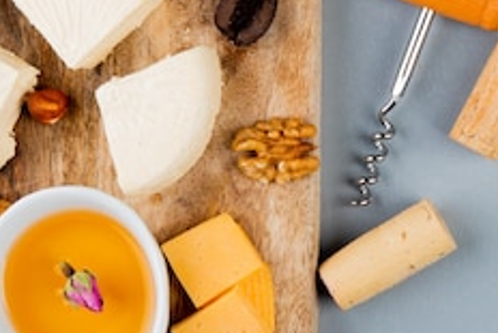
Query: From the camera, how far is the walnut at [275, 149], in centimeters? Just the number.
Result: 60.7
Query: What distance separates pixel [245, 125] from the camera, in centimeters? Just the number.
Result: 61.5
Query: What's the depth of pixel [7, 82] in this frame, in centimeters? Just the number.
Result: 59.9
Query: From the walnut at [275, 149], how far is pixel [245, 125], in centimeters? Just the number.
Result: 1.5
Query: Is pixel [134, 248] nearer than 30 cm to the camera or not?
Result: No
